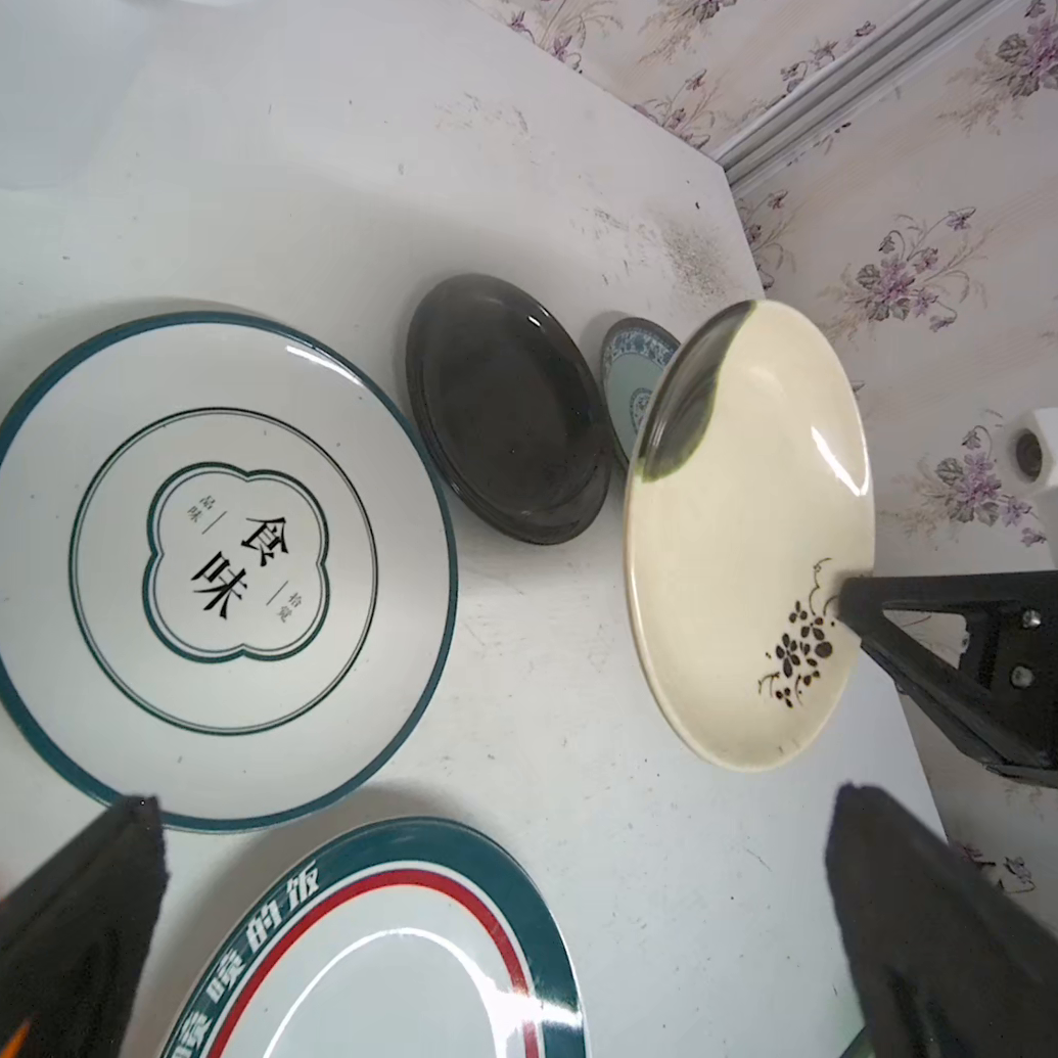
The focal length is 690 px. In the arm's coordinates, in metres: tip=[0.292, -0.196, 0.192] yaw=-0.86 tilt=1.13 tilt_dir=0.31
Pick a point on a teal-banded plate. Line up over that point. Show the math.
Teal-banded plate: pixel (397, 950)
Going straight down, the gripper lands at: (126, 855)
Error right in the image ≈ 0.103 m
Error up in the image ≈ -0.029 m
Image right, in the arm's axes = (cos(yaw), sin(yaw)) = (cos(-0.86), sin(-0.86)) = (0.652, -0.758)
Image up, in the arm's axes = (-sin(yaw), cos(yaw)) = (0.758, 0.652)
Move = error right × image right + error up × image up = 0.103 × (0.652, -0.758) + (-0.029) × (0.758, 0.652) = (0.045, -0.097) m
New position = tip + move = (0.292, -0.196) + (0.045, -0.097) = (0.337, -0.293) m
Length of the move = √(0.045² + (-0.097)²) = 0.107 m
Lined up before moving (within 0.02 m)? 0.107 ≥ 0.02, so no
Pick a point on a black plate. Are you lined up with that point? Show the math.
Black plate: pixel (506, 397)
Going straight down, the gripper lands at: (126, 855)
Error right in the image ≈ 0.150 m
Error up in the image ≈ 0.216 m
Image right, in the arm's axes = (cos(yaw), sin(yaw)) = (cos(-0.86), sin(-0.86)) = (0.652, -0.758)
Image up, in the arm's axes = (-sin(yaw), cos(yaw)) = (0.758, 0.652)
Move = error right × image right + error up × image up = 0.150 × (0.652, -0.758) + 0.216 × (0.758, 0.652) = (0.262, 0.027) m
New position = tip + move = (0.292, -0.196) + (0.262, 0.027) = (0.554, -0.169) m
Length of the move = √(0.262² + 0.027²) = 0.263 m
Lined up (within 0.02 m)? 0.263 ≥ 0.02, so no
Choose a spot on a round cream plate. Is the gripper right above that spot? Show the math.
Round cream plate: pixel (213, 545)
Going straight down, the gripper lands at: (126, 855)
Error right in the image ≈ 0.005 m
Error up in the image ≈ 0.095 m
Image right, in the arm's axes = (cos(yaw), sin(yaw)) = (cos(-0.86), sin(-0.86)) = (0.652, -0.758)
Image up, in the arm's axes = (-sin(yaw), cos(yaw)) = (0.758, 0.652)
Move = error right × image right + error up × image up = 0.005 × (0.652, -0.758) + 0.095 × (0.758, 0.652) = (0.075, 0.058) m
New position = tip + move = (0.292, -0.196) + (0.075, 0.058) = (0.367, -0.138) m
Length of the move = √(0.075² + 0.058²) = 0.095 m
Lined up (within 0.02 m)? 0.095 ≥ 0.02, so no
